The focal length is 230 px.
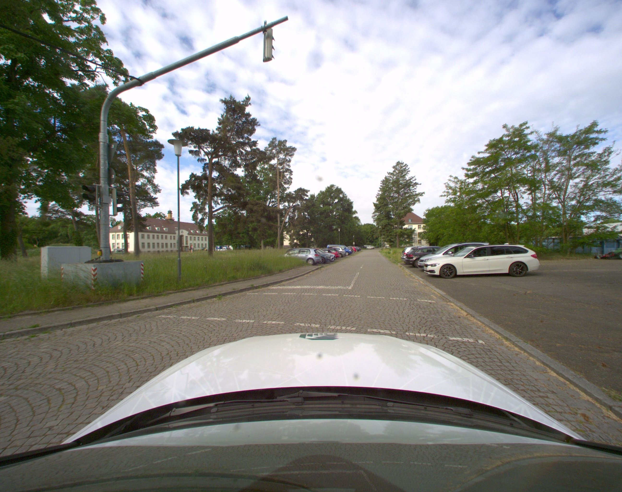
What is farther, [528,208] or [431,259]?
[528,208]

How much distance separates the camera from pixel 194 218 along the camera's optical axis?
6626 cm

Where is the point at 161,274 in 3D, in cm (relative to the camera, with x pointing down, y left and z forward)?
(117, 611, 922)

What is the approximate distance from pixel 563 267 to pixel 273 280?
15.2m

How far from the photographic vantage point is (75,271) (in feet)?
22.4

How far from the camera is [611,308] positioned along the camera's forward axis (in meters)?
5.13

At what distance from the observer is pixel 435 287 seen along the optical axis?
8891 millimetres

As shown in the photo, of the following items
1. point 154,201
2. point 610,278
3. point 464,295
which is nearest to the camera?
point 464,295

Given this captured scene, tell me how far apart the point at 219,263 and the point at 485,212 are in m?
19.4

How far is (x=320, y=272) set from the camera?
581 inches

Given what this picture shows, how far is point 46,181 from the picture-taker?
15.1 metres

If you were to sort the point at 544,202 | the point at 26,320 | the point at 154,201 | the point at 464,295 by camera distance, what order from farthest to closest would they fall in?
the point at 154,201
the point at 544,202
the point at 464,295
the point at 26,320

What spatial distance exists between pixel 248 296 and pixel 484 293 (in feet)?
24.7

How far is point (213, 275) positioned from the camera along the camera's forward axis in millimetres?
10100

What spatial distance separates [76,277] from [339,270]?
39.9 feet

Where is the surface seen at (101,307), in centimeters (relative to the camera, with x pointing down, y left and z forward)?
(169, 582, 634)

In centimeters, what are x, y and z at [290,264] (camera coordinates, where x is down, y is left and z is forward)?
(135, 171, 1572)

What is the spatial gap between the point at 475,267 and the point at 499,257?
108 centimetres

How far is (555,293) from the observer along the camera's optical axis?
6.77 m

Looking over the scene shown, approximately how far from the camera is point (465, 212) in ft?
62.6

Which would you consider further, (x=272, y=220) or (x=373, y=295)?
(x=272, y=220)

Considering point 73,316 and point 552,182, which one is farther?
point 552,182

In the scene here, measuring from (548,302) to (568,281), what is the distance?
4341 millimetres
